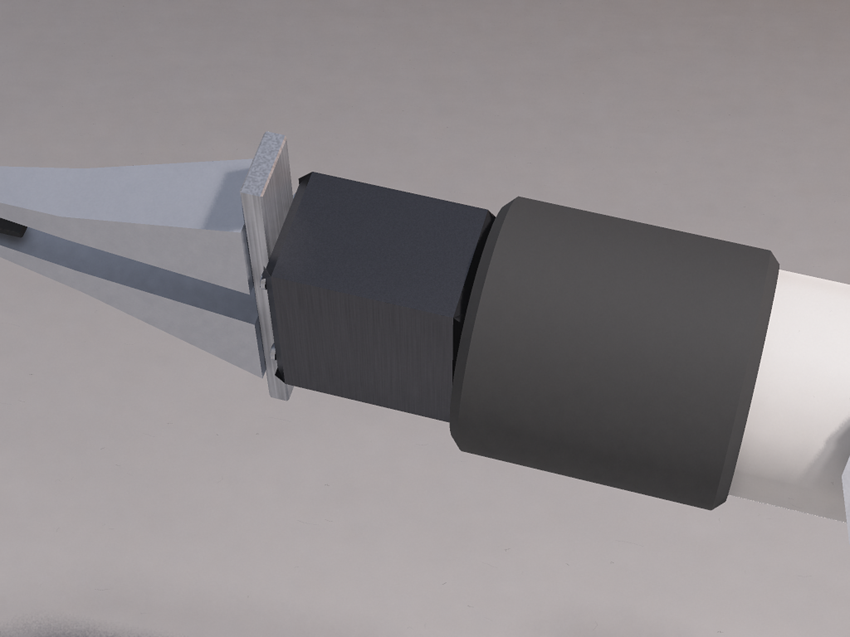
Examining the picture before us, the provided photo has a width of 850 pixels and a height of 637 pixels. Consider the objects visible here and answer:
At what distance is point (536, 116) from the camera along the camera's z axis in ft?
5.543

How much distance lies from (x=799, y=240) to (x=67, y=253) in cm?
90.0

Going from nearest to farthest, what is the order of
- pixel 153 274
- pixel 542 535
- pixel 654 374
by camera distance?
pixel 654 374 → pixel 153 274 → pixel 542 535

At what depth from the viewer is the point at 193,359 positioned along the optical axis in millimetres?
1050

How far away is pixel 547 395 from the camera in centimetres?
45.2

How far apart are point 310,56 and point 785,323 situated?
4.962 feet

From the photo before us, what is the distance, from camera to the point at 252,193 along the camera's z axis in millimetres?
450

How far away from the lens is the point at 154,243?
1.572 feet

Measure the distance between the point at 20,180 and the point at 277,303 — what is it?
0.267ft

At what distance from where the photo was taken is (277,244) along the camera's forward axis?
1.548 ft

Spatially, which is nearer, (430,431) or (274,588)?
(274,588)

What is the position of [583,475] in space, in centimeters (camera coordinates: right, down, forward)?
(4.0, 4.0, 47.1)

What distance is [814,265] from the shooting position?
4.170 feet

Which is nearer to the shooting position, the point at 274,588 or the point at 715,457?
the point at 715,457

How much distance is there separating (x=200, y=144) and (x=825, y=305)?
3.711 ft

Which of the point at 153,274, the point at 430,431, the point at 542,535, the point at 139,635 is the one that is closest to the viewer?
the point at 153,274

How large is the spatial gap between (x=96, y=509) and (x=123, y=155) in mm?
682

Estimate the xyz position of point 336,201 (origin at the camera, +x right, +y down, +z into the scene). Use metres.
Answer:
(-0.023, -0.030, 0.477)

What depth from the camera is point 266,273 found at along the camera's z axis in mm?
466

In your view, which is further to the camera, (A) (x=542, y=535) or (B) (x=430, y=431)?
(B) (x=430, y=431)

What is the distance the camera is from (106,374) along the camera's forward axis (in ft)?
3.356

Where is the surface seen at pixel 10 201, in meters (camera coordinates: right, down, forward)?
(-0.111, -0.031, 0.491)

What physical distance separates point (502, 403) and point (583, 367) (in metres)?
0.023
